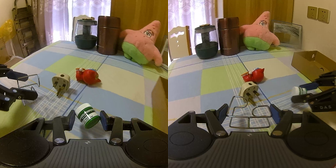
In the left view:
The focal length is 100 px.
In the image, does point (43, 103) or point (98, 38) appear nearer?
point (43, 103)

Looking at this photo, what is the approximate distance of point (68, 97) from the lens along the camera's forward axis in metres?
0.24

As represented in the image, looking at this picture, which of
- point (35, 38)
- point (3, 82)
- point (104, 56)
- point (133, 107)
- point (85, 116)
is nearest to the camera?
point (85, 116)

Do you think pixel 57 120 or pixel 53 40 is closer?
pixel 57 120

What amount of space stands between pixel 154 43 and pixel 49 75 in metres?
0.47

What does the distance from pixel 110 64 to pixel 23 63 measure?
393 millimetres

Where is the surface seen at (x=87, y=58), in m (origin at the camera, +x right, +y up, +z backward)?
(0.015, 0.109, -0.409)

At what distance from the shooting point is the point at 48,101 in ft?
0.75

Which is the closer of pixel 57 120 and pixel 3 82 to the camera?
pixel 57 120

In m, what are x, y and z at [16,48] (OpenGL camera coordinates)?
(-1.366, 0.721, -1.504)

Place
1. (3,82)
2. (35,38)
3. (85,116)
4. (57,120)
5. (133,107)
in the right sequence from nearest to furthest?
(57,120) → (85,116) → (133,107) → (3,82) → (35,38)

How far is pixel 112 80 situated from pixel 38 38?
83.14 inches

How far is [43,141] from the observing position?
5.1 cm

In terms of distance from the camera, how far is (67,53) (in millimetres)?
453

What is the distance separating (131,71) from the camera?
1.107ft

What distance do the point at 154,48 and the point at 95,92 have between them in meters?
0.32

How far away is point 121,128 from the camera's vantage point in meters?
0.07

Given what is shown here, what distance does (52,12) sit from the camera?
129.3 cm

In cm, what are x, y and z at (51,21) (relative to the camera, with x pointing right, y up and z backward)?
(-59.2, 112.8, -142.0)

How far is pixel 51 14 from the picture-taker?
132.2cm

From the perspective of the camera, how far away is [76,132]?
169 mm

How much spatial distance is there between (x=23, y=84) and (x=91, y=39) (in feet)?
1.25

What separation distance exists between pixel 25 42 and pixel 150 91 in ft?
7.32
